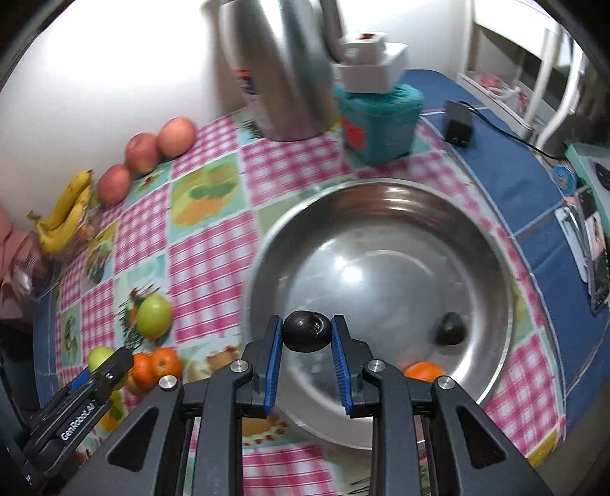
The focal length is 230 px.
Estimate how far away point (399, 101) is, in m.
0.171
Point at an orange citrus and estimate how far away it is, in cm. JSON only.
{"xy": [423, 371], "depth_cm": 14.3}
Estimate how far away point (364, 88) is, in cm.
16.6
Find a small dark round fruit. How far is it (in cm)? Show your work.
Location: (305, 331)
Edges: (306, 310), (306, 353)
Size in pixels = 353 − 310 = 43 px
True size ≈ 2.3 cm
Depth = focal length × true size ÷ size in pixels = 230 × 2.3 ÷ 43 = 12.3 cm
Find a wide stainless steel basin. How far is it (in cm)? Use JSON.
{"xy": [381, 198], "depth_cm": 21.0}
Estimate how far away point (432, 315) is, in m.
0.182
